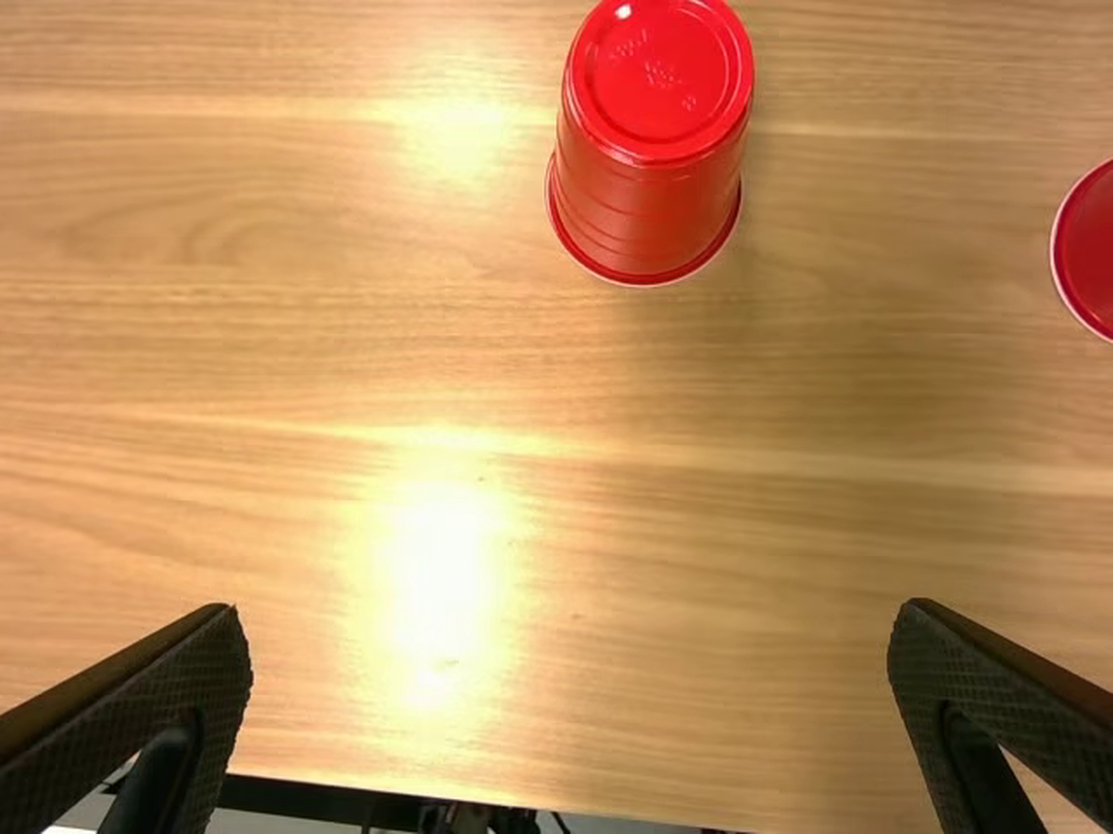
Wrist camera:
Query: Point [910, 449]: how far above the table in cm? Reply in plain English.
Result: Its height is 0.0 centimetres.
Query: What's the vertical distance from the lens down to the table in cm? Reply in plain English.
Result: The camera is at 33.8 centimetres.
